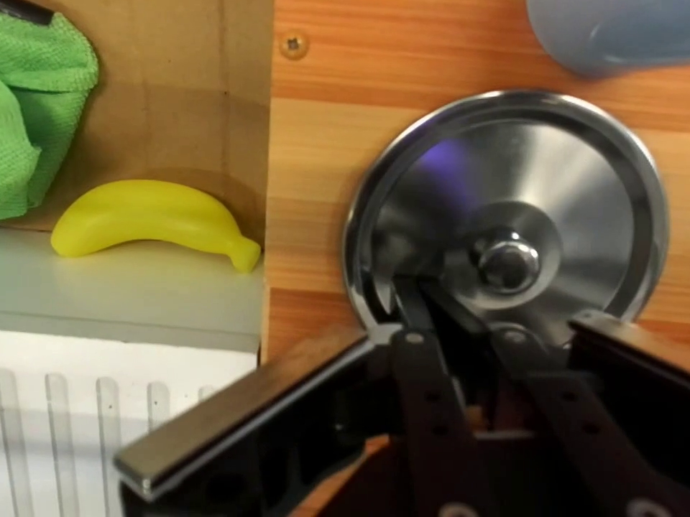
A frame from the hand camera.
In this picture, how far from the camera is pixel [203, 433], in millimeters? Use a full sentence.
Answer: Relative to the camera, pixel [203, 433] sits at a depth of 92 mm.
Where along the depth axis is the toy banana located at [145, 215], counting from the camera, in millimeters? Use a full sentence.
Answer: The toy banana located at [145, 215] appears at a camera distance of 252 mm.
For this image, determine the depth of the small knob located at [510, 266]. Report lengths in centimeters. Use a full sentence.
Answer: The depth of the small knob located at [510, 266] is 16.5 cm.
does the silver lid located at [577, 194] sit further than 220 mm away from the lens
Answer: No
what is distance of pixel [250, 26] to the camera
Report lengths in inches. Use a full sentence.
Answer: The distance from the camera to pixel [250, 26] is 9.3 in.
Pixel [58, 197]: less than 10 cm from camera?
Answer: No
